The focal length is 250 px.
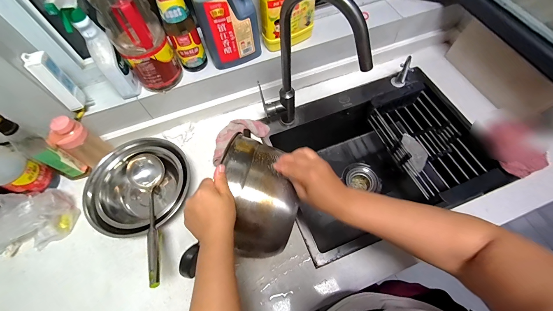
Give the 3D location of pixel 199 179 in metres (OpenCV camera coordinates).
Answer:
(-0.203, 0.065, 0.659)

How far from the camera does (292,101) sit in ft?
2.199

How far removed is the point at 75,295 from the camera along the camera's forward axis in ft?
1.794

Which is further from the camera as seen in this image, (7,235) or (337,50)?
(337,50)

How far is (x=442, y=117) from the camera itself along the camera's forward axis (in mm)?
758

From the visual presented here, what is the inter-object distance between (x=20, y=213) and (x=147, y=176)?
251 millimetres

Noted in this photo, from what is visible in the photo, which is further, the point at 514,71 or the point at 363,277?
the point at 514,71

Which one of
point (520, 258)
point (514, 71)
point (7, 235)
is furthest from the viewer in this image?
point (514, 71)

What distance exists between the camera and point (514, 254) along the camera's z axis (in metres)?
0.282

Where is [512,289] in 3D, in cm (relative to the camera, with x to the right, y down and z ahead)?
(24.4, 13.9, 25.9)

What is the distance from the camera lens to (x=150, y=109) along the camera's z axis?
691 millimetres

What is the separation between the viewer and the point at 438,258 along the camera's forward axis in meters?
0.347

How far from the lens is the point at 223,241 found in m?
0.343

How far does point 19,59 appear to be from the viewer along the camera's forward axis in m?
0.492

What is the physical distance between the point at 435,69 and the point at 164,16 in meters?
0.809

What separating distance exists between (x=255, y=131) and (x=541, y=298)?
0.608 metres

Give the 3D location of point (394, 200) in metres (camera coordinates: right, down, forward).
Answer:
(0.180, 0.068, 0.380)

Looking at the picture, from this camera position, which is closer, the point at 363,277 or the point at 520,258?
the point at 520,258

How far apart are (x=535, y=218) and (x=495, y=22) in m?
1.400

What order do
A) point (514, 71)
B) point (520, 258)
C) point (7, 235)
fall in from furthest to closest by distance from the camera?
1. point (514, 71)
2. point (7, 235)
3. point (520, 258)

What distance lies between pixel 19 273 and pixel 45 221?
122 millimetres

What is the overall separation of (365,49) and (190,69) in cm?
46.5

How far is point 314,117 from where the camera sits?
751 mm
